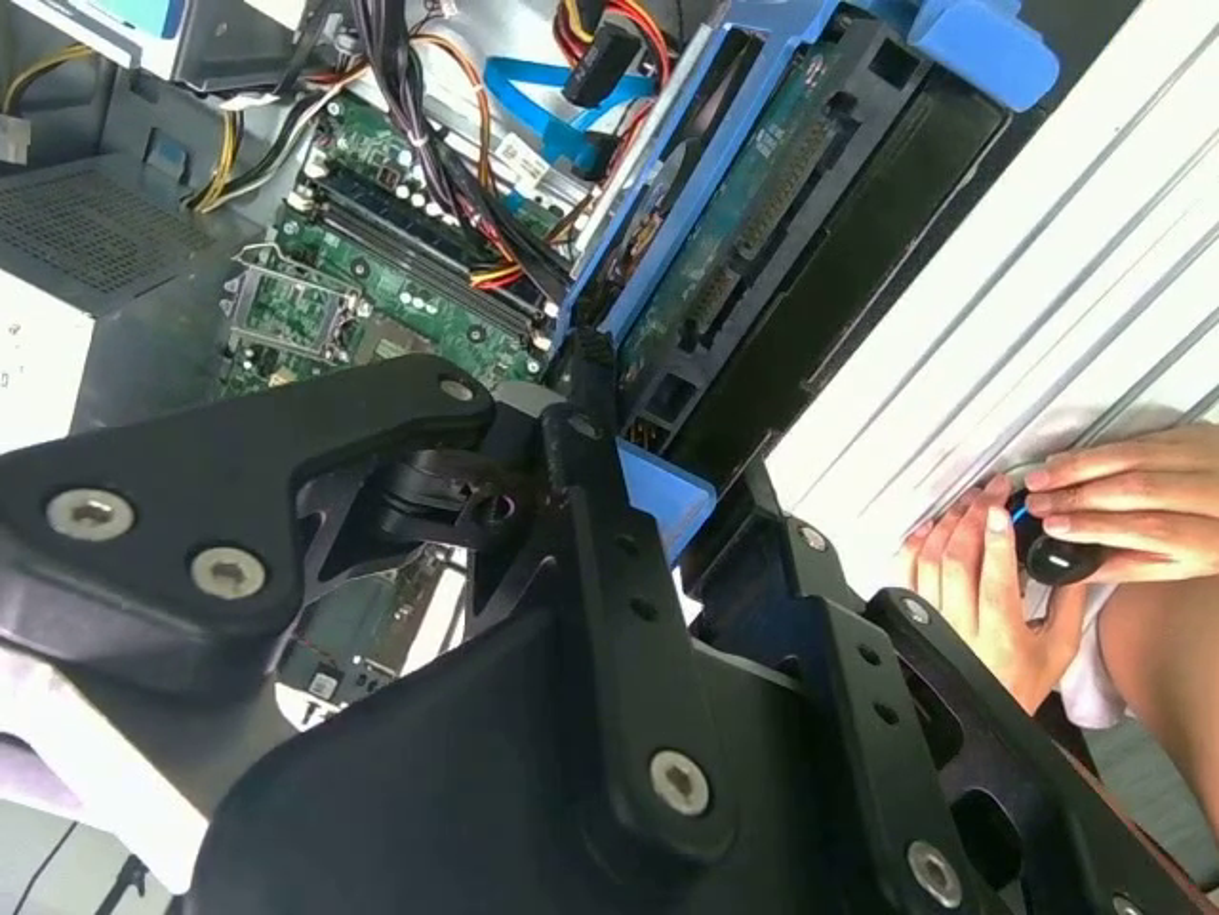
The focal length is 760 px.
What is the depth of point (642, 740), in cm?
6.4
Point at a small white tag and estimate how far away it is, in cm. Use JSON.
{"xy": [515, 151], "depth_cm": 35.7}
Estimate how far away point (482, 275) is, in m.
0.36
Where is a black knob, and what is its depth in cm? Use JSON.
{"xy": [1052, 561], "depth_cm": 45.1}
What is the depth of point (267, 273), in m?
0.42
